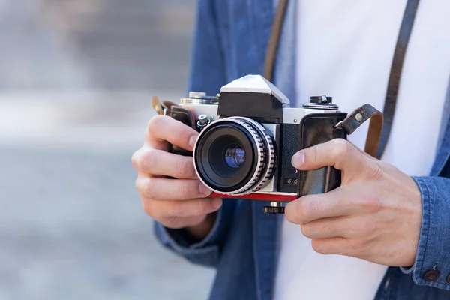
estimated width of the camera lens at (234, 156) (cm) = 6
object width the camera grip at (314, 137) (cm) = 4
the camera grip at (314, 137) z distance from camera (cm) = 78
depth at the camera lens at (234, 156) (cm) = 81
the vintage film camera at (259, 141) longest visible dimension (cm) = 15
